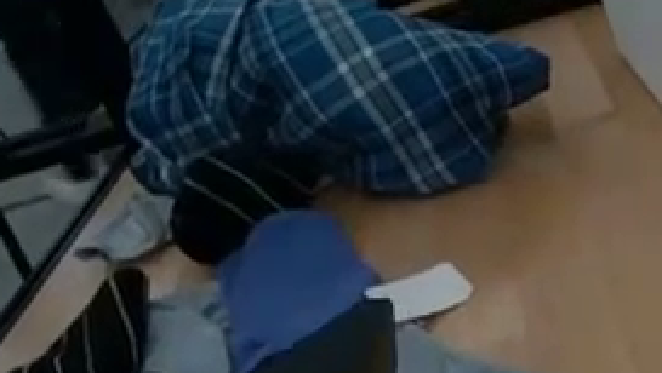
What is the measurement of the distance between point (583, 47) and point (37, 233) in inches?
20.94

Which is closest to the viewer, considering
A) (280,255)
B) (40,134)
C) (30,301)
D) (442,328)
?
(442,328)

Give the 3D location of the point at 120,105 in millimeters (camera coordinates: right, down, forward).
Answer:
(-199, -79, 819)

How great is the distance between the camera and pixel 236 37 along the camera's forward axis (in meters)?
0.567

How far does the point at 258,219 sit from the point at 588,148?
0.218 metres

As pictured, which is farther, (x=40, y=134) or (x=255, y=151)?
(x=40, y=134)

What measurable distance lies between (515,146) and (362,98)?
0.109 m

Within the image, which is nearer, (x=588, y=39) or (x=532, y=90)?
(x=532, y=90)

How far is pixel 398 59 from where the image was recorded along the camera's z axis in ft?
1.649

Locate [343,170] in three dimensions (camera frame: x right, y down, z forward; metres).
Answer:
(0.010, -0.011, 0.553)

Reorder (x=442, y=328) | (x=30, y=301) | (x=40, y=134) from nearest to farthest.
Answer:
(x=442, y=328) < (x=30, y=301) < (x=40, y=134)

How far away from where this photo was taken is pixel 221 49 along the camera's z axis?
22.26 inches

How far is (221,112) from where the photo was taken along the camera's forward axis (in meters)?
0.560

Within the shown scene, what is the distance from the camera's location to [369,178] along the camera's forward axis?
0.525 metres

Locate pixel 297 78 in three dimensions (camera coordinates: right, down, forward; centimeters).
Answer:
(-2.0, -7.1, 53.3)

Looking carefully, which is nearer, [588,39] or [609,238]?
[609,238]

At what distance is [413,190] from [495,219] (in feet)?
0.239

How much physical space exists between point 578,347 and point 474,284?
82mm

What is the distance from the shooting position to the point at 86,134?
87.5 cm

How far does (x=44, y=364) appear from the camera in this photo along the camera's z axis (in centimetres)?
46.6

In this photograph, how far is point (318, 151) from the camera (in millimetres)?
544

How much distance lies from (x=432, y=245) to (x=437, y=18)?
38.8 cm

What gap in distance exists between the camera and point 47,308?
57.7cm
